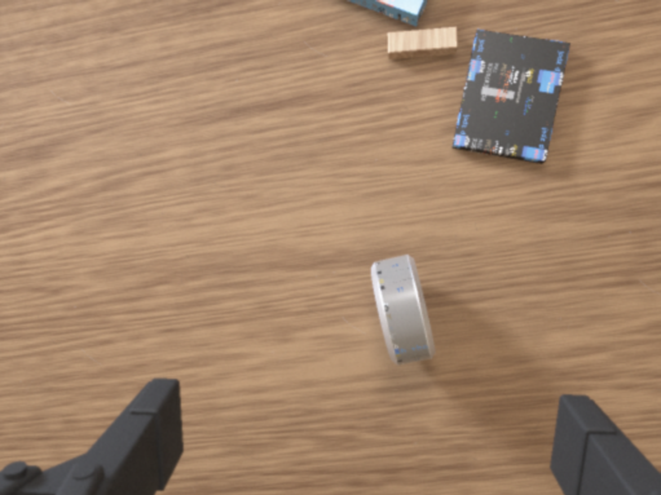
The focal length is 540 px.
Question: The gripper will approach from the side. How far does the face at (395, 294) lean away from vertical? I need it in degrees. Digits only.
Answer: 68

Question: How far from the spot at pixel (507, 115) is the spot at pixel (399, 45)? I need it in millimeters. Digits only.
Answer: 111

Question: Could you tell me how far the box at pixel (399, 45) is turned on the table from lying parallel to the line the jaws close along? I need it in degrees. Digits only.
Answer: 4

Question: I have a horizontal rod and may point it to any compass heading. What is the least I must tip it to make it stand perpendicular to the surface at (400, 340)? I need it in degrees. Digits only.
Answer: 64

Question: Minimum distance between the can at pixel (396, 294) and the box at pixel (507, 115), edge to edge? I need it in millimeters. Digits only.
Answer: 105

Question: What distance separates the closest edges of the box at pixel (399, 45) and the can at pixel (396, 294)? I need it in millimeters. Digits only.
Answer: 178

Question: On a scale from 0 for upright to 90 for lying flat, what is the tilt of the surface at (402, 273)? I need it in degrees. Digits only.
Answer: 45

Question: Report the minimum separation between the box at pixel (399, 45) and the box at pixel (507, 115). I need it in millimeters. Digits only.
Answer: 13

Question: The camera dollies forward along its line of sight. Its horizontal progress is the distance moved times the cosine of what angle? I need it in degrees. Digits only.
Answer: 82

